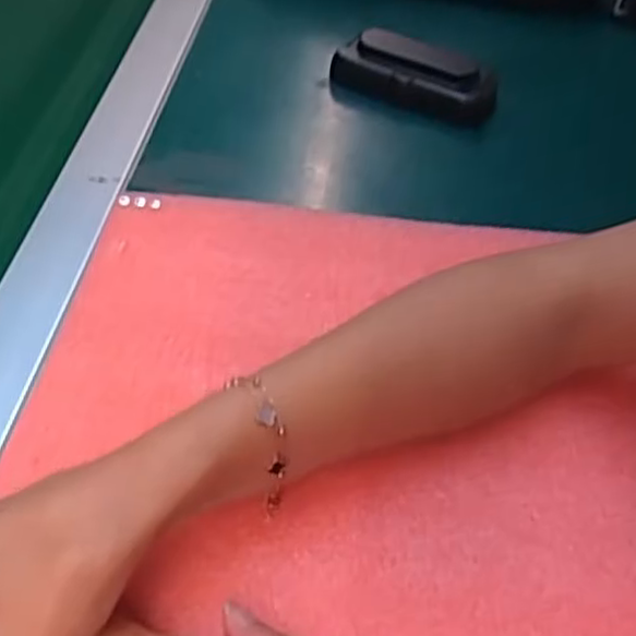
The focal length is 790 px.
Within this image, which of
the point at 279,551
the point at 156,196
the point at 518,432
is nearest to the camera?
the point at 279,551

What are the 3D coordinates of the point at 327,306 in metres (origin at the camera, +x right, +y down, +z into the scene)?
(0.005, -0.006, 0.385)

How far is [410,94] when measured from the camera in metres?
0.499

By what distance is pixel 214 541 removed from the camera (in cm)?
30.4

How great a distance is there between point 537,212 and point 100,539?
40.3cm

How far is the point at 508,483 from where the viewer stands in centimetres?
32.3

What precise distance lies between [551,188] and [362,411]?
31.0cm

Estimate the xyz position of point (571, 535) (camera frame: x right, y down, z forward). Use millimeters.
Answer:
(98, 84, 307)

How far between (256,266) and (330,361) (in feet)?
0.405

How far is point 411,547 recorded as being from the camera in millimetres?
304

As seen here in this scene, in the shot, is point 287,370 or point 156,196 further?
point 156,196

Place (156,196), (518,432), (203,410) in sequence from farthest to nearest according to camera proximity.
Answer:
(156,196) > (518,432) > (203,410)

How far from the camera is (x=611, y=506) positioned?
1.033ft

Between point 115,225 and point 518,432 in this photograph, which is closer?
point 518,432

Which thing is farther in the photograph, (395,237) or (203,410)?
(395,237)

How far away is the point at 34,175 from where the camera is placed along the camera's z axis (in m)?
0.948

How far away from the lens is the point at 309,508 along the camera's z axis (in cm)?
31.3

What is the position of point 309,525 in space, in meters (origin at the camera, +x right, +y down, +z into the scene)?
(-0.003, 0.081, 0.310)

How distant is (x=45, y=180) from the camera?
94.9cm

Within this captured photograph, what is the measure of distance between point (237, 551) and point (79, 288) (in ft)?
0.523

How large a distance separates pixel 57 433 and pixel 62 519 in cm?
9.8

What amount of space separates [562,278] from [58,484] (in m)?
0.202

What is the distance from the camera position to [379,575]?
0.974ft
